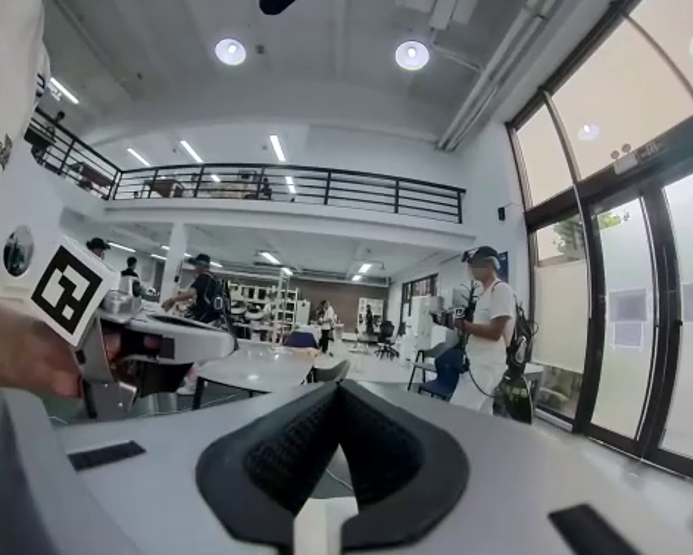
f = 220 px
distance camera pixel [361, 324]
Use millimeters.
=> Around 6352 mm.
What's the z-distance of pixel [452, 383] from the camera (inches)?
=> Approximately 86.8 in.
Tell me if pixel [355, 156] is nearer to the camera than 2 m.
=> No.
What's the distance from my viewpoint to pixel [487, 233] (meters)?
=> Pixel [487, 233] sits about 3.241 m away.
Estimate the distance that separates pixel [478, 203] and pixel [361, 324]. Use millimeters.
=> 4339 mm
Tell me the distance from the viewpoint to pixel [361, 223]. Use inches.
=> 140.0 in, roughly.
